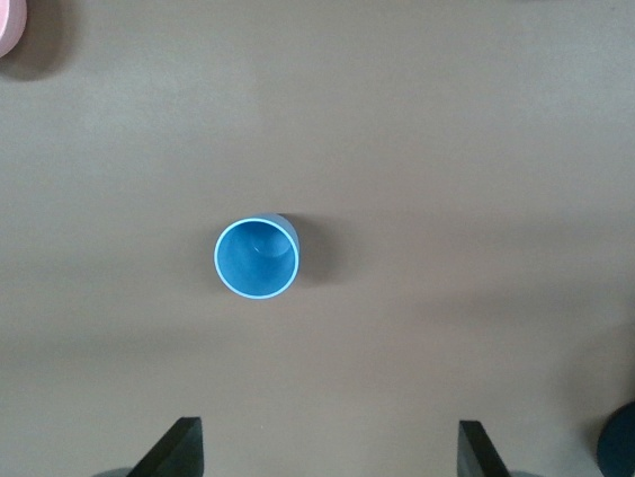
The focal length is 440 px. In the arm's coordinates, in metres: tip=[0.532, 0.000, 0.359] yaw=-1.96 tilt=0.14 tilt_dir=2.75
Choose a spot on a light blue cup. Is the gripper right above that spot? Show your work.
Light blue cup: pixel (259, 247)
Spot straight below the gripper: (350, 244)
Error right in the image ≈ -0.103 m
Error up in the image ≈ 0.002 m
Image right, in the arm's axes = (cos(yaw), sin(yaw)) = (cos(-1.96), sin(-1.96)) = (-0.379, -0.925)
Image up, in the arm's axes = (-sin(yaw), cos(yaw)) = (0.925, -0.379)
Move = error right * image right + error up * image up = -0.103 * (-0.379, -0.925) + 0.002 * (0.925, -0.379) = (0.041, 0.095) m
Target = tip + move = (0.532, 0.000) + (0.041, 0.095) = (0.573, 0.095) m
Length of the move = sqrt(0.041^2 + 0.095^2) = 0.103 m
Lined up (within 0.02 m)? 0.103 >= 0.02, so no
